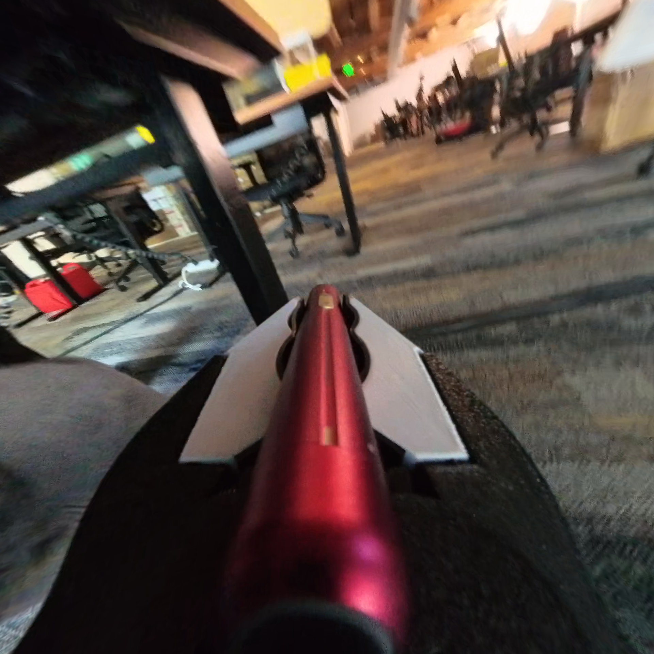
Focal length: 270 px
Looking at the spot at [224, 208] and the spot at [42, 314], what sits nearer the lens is the spot at [224, 208].
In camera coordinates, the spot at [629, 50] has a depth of 161 centimetres.
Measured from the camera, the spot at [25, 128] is 37 centimetres away.
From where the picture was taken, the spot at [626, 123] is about 177 centimetres away.
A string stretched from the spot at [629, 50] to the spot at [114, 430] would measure 296 centimetres.
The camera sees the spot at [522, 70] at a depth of 286 centimetres.
